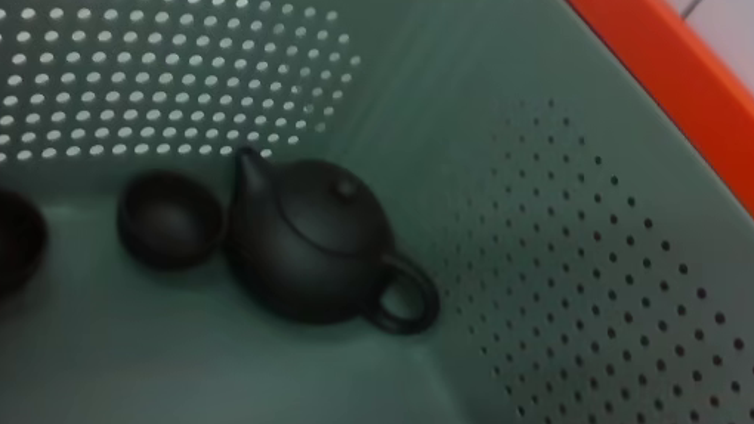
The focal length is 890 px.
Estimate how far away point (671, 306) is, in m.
0.315
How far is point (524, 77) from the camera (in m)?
0.363
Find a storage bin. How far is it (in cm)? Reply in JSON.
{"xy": [561, 152], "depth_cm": 35.1}
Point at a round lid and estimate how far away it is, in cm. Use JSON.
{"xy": [324, 201], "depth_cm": 39.1}
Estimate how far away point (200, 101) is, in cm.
38.7
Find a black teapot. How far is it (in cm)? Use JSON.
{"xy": [311, 243], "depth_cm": 38.3}
